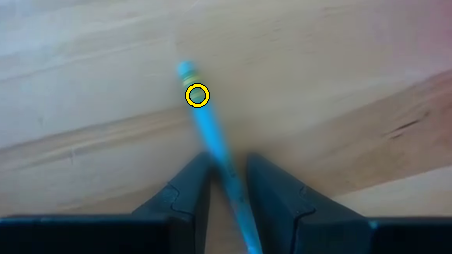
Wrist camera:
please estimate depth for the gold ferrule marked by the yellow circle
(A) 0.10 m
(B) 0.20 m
A

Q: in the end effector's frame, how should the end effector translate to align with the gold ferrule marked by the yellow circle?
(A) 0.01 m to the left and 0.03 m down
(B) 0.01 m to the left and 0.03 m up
B

